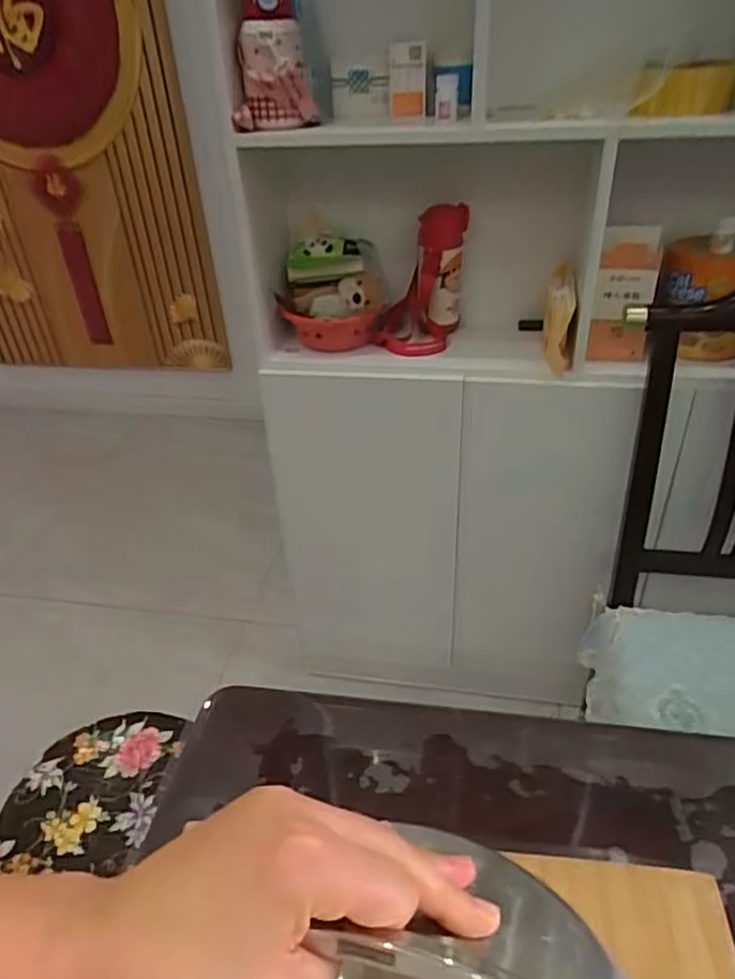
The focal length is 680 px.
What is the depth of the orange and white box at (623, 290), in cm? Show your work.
Edges: (635, 226), (615, 362)
Actual span ≈ 22.2 cm
Apparent span = √((635 − 615)² + (362 − 226)²) = 137 px
Distance = focal length × actual span ÷ apparent span = 680 × 22.2 ÷ 137 = 110.2 cm
